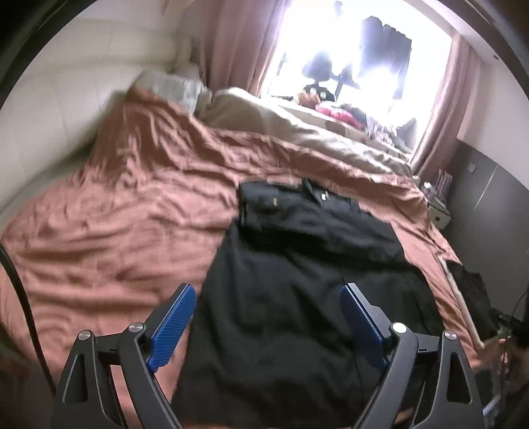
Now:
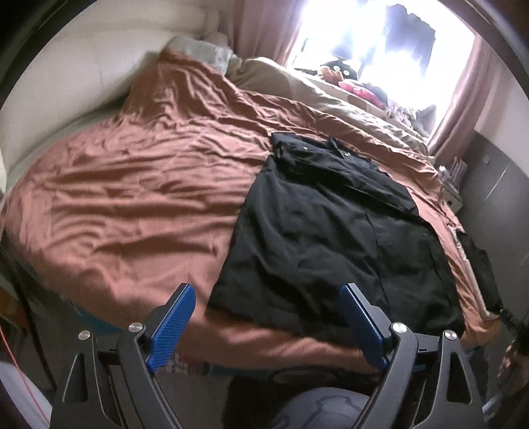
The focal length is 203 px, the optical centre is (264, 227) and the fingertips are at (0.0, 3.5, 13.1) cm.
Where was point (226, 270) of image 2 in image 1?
[182, 378]
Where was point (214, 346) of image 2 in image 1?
out of view
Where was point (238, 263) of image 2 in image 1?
[194, 371]
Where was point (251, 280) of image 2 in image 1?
[208, 389]
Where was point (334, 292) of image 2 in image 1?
[298, 388]
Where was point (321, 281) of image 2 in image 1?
[283, 380]
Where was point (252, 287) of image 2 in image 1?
[210, 395]
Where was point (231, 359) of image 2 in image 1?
out of view
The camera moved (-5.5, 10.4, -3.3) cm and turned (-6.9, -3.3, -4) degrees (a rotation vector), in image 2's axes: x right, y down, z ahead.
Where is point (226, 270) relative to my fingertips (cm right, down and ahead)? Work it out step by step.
In image 1: (182, 378)
Lens distortion: too large to triangulate
Depth: about 24.5 cm
Right of the camera: about -4.7 cm
Down from the camera: about 5.3 cm
Offset = (right, down, depth) - fingertips = (-4.7, 5.3, 24.5) - (0.0, 3.5, 13.1) = (-4.7, 1.8, 11.4) cm
If I closed now, would that point be between the fingertips? no
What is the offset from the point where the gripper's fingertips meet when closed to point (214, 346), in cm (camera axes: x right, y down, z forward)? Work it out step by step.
In image 1: out of view, so can't triangulate
Depth: about 19.6 cm
Right of the camera: about -5.6 cm
Down from the camera: about 13.4 cm
Offset = (right, down, depth) - fingertips = (-5.6, 13.4, 19.6) - (0.0, 3.5, 13.1) = (-5.6, 9.9, 6.5) cm
If I closed now, would that point be between the fingertips? no
